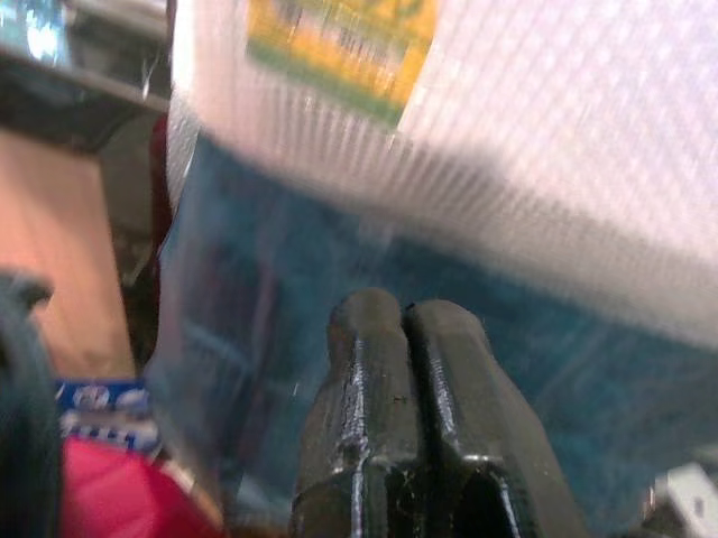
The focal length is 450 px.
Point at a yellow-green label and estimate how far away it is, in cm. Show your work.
Location: (337, 46)
Opposite edges: (266, 63), (423, 63)
Size in the image = 423 - 266 = 157 px
True size ≈ 7.4 cm
Distance = focal length × true size / size in the image = 450 × 7.4 / 157 = 21.2 cm
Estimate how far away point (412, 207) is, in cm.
25.8
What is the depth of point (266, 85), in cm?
22.1
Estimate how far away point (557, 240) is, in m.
0.252
